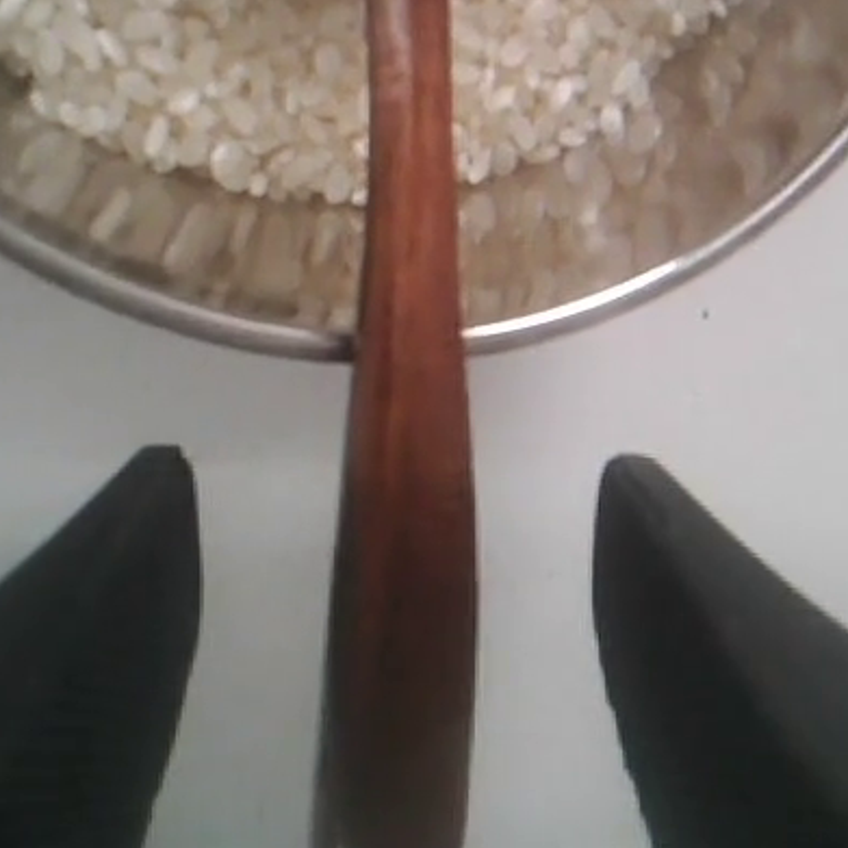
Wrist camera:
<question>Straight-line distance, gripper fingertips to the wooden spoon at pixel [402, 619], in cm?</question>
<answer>I estimate 1.9 centimeters.</answer>
